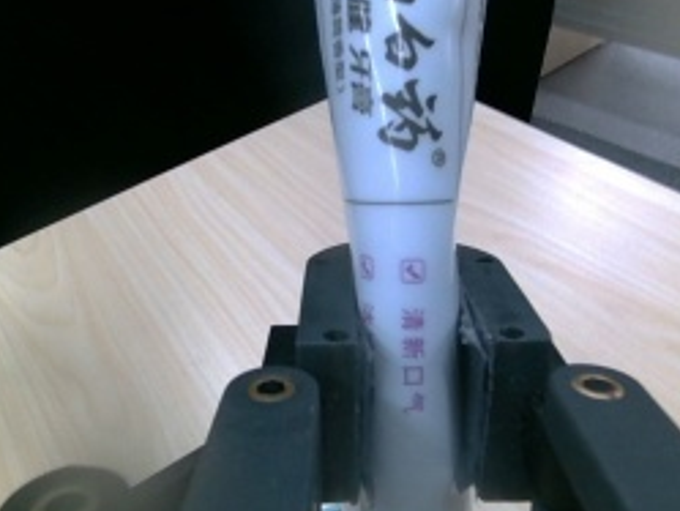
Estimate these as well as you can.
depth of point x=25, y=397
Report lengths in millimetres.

around 319 millimeters

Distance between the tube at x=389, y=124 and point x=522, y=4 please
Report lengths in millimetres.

around 1185 millimeters

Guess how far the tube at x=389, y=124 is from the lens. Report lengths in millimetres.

around 73 millimeters

